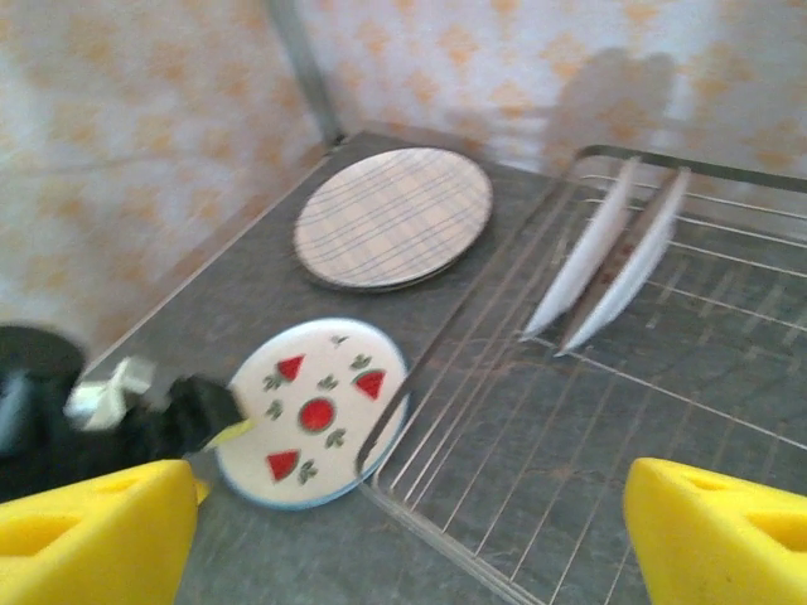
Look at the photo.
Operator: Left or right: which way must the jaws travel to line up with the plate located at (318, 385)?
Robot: Left
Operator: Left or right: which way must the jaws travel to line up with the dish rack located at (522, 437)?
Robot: Right
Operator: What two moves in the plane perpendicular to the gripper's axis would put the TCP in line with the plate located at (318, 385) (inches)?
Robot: Left by 3.7 in; down by 9.2 in
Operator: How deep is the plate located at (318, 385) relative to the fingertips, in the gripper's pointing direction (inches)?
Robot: 14.0 in
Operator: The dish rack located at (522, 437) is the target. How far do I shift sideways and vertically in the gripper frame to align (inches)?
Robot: Right by 4.0 in; down by 9.1 in
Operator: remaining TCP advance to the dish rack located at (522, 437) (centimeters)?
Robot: 27.1 cm
